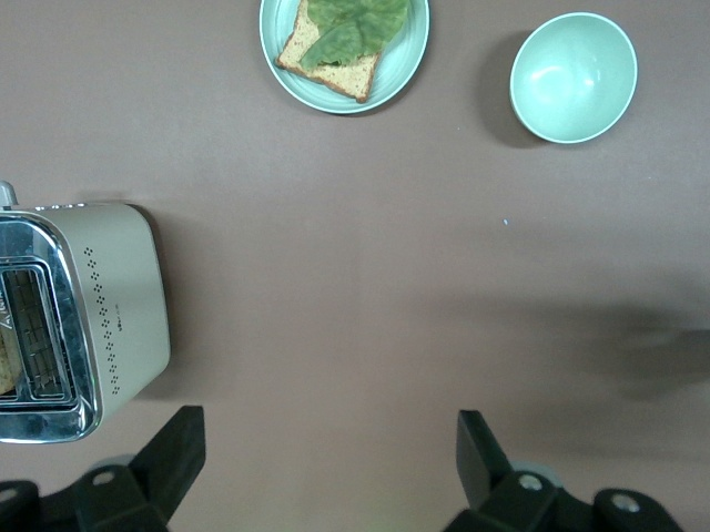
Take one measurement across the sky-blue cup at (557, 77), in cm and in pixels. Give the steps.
Real size ~ 13.4 cm
Opposite edges: (510, 77), (636, 77)
Apparent size = 636 - 510 = 126 px
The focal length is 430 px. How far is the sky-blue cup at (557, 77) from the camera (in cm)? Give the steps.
Distance from the camera = focal length * real size / apparent size = 430 * 13.4 / 126 = 45.7 cm
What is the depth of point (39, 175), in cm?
58.5
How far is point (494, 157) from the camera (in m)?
0.542
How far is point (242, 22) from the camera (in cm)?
52.8
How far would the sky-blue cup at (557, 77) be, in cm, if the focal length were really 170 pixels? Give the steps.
Distance from the camera = focal length * real size / apparent size = 170 * 13.4 / 126 = 18.1 cm
